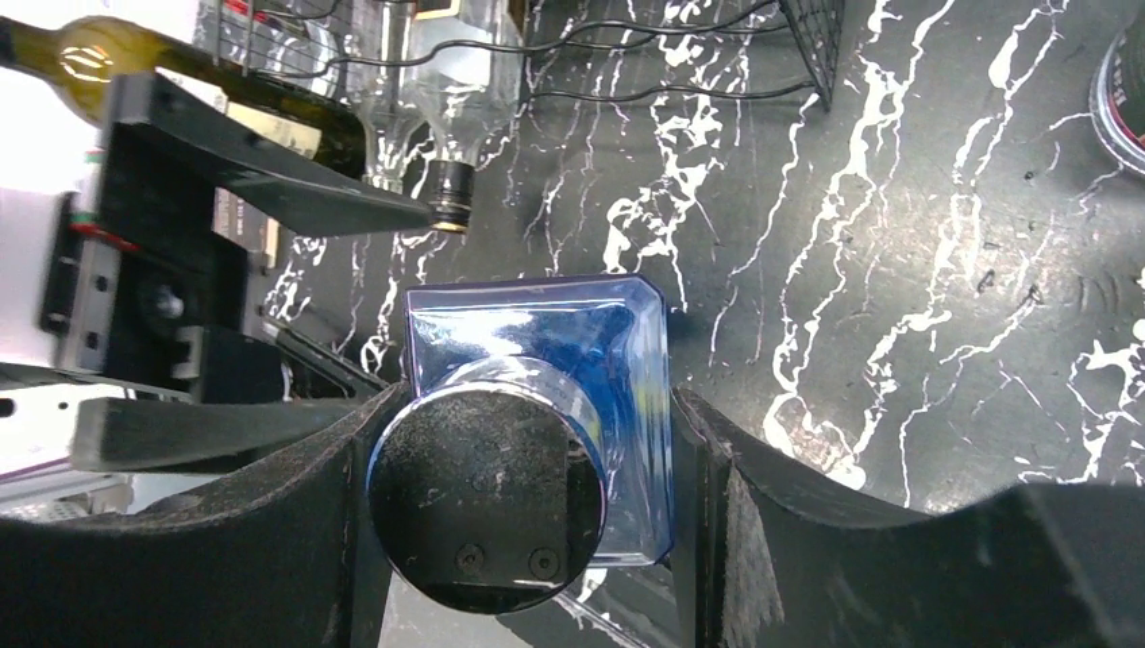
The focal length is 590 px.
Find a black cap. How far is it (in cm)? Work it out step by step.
Location: (451, 174)
Opposite edges: (451, 161), (451, 232)
Size in the image = 232 - 161 = 71 px
Physical size ≈ 4.9 cm
Depth = focal length * physical size / size in the image = 590 * 4.9 / 71 = 40.7 cm
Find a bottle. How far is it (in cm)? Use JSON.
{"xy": [101, 46], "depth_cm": 35.9}
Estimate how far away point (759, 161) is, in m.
0.364
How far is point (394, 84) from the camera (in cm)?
43.6
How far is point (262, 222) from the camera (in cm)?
59.2
